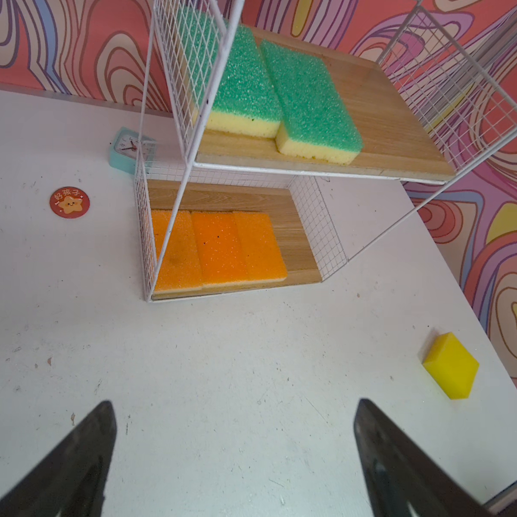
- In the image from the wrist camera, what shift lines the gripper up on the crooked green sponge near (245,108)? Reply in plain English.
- To face the crooked green sponge near (245,108) head-on, the hand should translate 0.010m to the right and 0.082m up.
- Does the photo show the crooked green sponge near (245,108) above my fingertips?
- Yes.
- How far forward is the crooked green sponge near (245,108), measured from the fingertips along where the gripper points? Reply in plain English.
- Only counting the approach direction, the crooked green sponge near (245,108) is forward of the fingertip plane by 0.165m.
